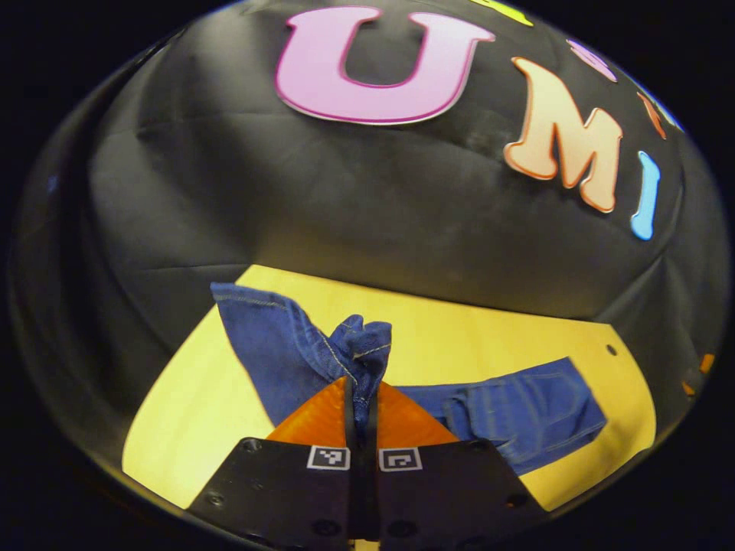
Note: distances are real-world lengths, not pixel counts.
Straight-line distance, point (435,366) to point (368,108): 0.49 m.
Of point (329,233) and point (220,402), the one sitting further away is point (329,233).
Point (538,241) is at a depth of 0.42 m.
